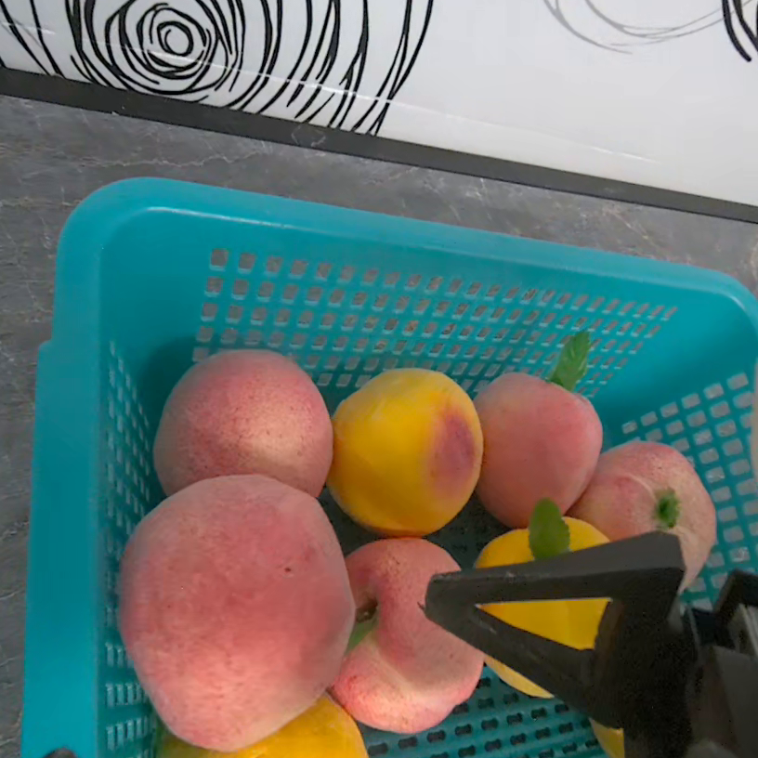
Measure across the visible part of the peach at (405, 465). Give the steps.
True span ≈ 7.0 cm
Edge pixels: (399, 537), (414, 369)
Span in pixels = √((414 − 399)² + (537 − 369)²) = 169 px
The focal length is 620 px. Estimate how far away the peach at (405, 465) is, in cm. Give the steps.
Distance from the camera = focal length × true span / span in pixels = 620 × 7.0 / 169 = 25.7 cm
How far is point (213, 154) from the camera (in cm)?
36.4
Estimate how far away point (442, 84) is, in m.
0.433
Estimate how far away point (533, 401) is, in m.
0.302
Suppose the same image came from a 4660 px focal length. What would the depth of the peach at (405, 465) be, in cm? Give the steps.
Distance from the camera = focal length × true span / span in pixels = 4660 × 7.0 / 169 = 193.0 cm
